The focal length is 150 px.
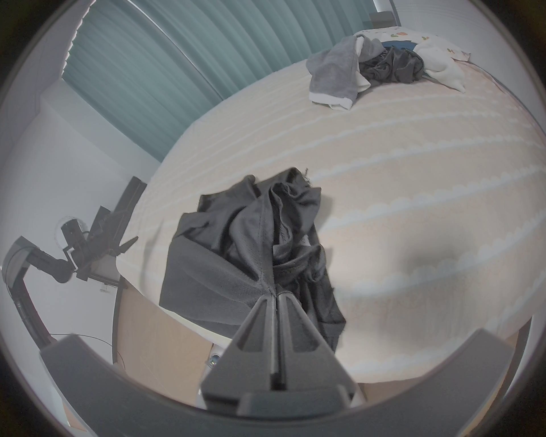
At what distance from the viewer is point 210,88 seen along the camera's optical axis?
1.153 m

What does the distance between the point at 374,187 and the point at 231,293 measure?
205 mm

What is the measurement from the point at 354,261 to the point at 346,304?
0.136ft

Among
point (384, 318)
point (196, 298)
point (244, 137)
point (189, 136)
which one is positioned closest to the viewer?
point (384, 318)

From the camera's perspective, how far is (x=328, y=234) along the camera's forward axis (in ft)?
0.520

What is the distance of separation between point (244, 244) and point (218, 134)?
1.794 ft

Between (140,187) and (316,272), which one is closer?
(316,272)

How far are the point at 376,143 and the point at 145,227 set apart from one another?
0.766 metres

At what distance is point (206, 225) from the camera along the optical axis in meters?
0.238

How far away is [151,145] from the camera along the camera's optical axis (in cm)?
171.8

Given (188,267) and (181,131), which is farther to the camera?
(181,131)

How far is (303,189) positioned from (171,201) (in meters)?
0.466

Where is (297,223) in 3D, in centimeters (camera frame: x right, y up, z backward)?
(2.7, -0.5, -15.6)

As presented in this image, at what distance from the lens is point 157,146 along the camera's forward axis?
1755 millimetres

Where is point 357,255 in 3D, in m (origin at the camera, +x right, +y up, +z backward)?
(0.084, -0.037, -0.133)

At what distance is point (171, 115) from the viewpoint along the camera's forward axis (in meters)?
1.371

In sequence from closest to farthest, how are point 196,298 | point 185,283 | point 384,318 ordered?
point 384,318 < point 196,298 < point 185,283

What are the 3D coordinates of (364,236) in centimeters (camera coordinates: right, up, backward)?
(9.5, -1.8, -13.7)

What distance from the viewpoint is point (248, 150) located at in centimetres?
32.8

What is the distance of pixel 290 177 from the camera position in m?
0.203

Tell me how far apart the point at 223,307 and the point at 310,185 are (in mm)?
197

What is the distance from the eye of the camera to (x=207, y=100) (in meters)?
1.269

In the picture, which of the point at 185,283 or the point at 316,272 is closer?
the point at 316,272
